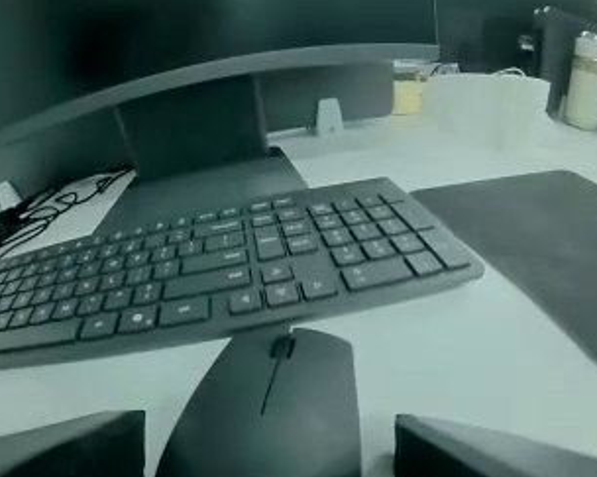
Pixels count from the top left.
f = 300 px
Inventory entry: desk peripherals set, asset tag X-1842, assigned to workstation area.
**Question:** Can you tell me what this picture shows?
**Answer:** A close view of a white desk with a dark keyboard, a dark mouse, a monitor on a stand and a dark flat pad, with gripper jaws at the bottom edge.

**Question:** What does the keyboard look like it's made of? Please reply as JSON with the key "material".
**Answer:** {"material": "plastic"}

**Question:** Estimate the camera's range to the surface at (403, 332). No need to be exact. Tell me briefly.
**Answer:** About 138 mm from the camera.

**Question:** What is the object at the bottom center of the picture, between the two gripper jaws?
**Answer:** A computer mouse

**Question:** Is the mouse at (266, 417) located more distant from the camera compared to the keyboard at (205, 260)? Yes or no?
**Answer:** no

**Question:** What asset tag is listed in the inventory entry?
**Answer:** X-1842

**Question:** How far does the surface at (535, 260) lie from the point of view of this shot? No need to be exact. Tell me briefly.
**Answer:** The surface at (535, 260) sits about 177 mm away.

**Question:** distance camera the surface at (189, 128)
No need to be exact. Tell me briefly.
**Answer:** The camera is 335 mm from the surface at (189, 128).

